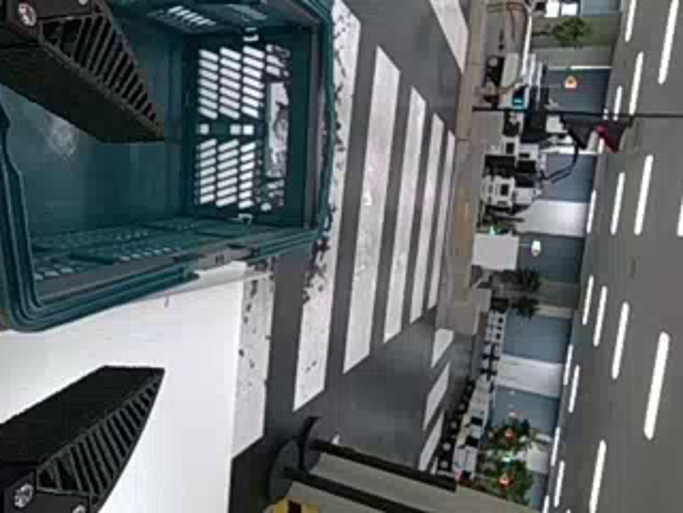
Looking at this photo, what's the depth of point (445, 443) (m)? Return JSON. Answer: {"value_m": 9.19}
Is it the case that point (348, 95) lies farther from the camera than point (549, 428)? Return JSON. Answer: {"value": false}
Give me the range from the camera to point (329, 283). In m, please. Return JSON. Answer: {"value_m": 2.82}
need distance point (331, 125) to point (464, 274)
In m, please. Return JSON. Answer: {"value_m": 7.33}
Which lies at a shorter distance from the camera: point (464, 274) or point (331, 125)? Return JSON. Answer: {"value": "point (331, 125)"}
